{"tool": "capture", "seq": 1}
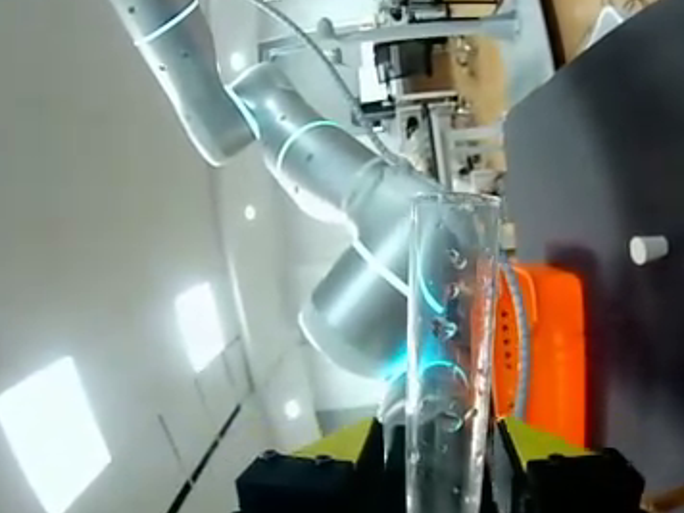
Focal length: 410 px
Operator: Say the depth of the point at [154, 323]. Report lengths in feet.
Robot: about 8.5 feet
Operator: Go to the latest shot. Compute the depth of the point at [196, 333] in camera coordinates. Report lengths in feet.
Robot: about 10.1 feet
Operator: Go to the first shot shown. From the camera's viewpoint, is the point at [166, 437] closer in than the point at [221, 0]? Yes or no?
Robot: yes
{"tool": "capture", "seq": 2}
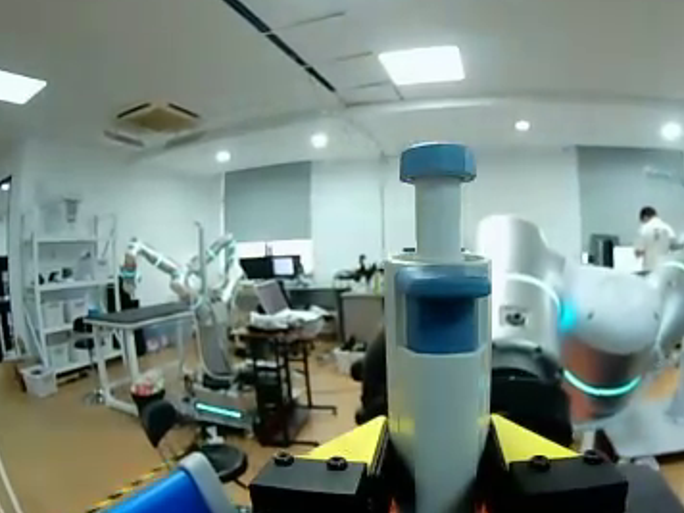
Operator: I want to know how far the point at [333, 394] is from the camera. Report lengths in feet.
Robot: about 10.6 feet
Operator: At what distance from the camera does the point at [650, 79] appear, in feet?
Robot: about 8.2 feet
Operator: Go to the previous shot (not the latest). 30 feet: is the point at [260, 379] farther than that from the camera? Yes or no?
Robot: no
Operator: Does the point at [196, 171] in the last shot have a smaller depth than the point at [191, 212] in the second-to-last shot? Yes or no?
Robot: no
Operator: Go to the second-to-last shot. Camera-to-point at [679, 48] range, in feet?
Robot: about 0.6 feet
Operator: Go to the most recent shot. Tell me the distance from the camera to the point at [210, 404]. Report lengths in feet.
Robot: about 8.4 feet
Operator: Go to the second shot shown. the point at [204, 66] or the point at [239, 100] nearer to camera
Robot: the point at [204, 66]
